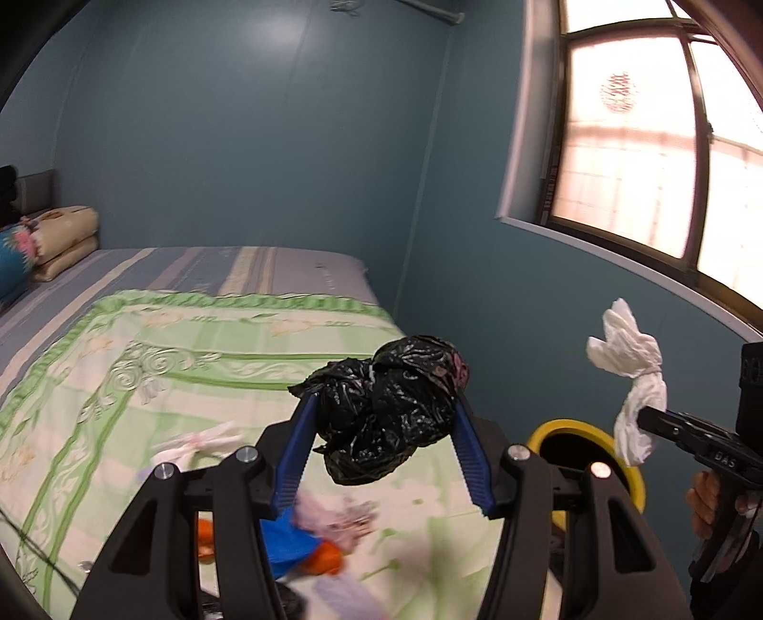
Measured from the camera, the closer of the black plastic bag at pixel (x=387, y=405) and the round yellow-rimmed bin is the black plastic bag.
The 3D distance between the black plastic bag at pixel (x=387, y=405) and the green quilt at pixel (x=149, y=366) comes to 58.4 cm.
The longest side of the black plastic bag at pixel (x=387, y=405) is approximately 6.3 cm.
